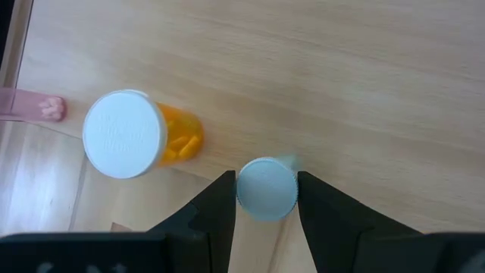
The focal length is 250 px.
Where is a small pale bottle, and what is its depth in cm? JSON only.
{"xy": [265, 188], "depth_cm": 10.3}
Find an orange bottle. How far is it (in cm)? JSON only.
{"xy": [125, 136], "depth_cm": 11.9}
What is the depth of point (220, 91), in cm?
17.9
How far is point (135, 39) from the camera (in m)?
0.19
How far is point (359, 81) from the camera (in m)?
0.16
